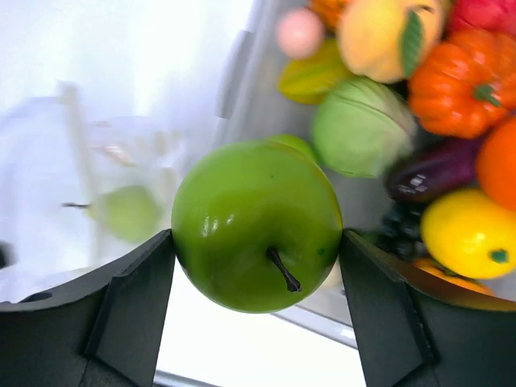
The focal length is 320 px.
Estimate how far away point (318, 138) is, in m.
0.31
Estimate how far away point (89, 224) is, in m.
0.46
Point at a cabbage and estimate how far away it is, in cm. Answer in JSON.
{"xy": [363, 124], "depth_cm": 27.9}
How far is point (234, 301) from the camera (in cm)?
12.5
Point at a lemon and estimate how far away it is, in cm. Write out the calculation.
Position in the image: (472, 234)
Opposite edges: (468, 189), (468, 277)
Apparent size = 277 - 189 = 88 px
Real size: about 7.5 cm
Depth = focal length * real size / apparent size = 320 * 7.5 / 88 = 27.3 cm
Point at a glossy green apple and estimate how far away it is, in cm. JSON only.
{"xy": [256, 222], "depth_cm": 11.2}
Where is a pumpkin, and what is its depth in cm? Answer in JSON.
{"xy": [455, 81], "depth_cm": 22.9}
